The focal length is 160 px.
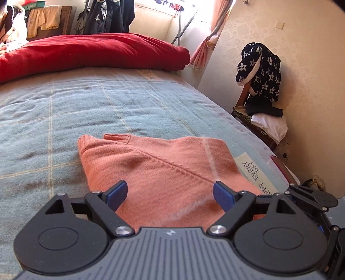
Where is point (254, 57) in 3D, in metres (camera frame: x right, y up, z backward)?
(0.565, 0.595, -0.864)

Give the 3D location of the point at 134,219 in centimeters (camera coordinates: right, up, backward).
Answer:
(-3.4, -7.0, -13.8)

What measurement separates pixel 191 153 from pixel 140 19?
2438mm

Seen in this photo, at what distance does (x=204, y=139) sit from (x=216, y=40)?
1.728m

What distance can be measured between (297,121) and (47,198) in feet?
5.050

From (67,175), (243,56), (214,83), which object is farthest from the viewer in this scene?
(214,83)

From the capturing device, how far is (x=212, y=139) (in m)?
0.288

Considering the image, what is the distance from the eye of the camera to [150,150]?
23.1 centimetres

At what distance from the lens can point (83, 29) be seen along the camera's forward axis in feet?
3.677

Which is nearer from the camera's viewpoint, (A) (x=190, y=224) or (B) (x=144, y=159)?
(A) (x=190, y=224)

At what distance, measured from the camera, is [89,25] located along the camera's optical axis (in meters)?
0.889

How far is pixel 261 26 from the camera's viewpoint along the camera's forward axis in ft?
3.383

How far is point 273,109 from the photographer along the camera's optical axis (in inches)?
36.25

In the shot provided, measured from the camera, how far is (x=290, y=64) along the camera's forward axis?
0.962 meters

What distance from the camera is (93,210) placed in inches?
2.85

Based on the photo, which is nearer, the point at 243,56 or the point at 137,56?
the point at 137,56

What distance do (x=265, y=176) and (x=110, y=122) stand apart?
0.391 m

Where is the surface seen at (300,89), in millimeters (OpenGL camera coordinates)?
(1076, 466, -954)

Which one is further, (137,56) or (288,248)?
(137,56)

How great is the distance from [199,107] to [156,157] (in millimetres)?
369

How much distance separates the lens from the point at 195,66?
181.9cm

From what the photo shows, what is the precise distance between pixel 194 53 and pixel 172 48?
1215 mm

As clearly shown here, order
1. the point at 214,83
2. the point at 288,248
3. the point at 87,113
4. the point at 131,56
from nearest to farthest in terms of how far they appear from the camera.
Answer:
the point at 288,248 → the point at 87,113 → the point at 131,56 → the point at 214,83
